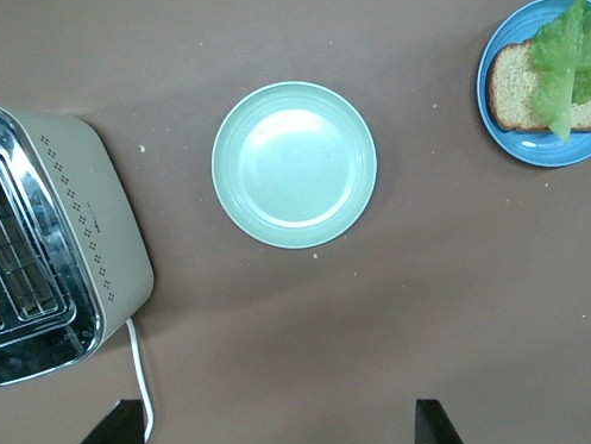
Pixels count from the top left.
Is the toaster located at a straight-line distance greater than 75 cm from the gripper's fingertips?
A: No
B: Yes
A
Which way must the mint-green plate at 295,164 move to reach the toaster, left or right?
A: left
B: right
A
